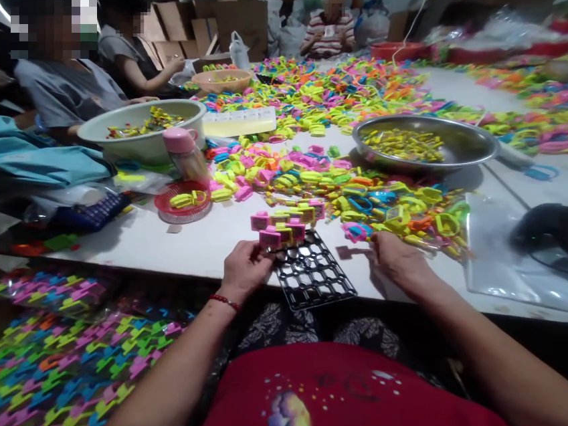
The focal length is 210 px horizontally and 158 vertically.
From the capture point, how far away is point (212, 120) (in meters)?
0.803

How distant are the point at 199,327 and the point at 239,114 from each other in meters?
0.905

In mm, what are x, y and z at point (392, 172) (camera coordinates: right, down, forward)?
(290, -149, 589)

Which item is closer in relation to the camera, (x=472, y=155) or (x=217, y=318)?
(x=217, y=318)

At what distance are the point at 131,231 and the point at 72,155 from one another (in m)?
0.238

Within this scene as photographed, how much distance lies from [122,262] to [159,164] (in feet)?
1.149

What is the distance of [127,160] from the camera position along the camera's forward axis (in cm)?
51.7

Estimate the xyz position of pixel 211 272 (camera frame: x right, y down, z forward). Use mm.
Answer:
(-147, 156, 417)

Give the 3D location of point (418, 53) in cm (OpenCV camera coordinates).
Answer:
(92.3, -147.1, 145.8)

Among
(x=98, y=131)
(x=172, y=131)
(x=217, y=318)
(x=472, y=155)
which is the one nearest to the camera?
(x=217, y=318)

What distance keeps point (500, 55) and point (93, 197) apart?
2248 mm

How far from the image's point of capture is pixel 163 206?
52.8 cm

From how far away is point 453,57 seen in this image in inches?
52.04

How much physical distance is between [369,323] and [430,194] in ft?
1.260

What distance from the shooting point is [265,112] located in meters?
0.806

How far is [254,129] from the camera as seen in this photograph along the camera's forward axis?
76.3 centimetres

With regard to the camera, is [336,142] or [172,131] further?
[336,142]

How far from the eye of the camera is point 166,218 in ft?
1.678

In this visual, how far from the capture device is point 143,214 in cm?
51.5

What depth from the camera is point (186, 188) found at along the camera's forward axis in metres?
0.577

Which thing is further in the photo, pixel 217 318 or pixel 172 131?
pixel 172 131

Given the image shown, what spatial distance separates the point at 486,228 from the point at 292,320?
0.480 m

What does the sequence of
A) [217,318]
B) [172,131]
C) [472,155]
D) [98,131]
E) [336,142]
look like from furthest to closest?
[336,142]
[472,155]
[98,131]
[172,131]
[217,318]
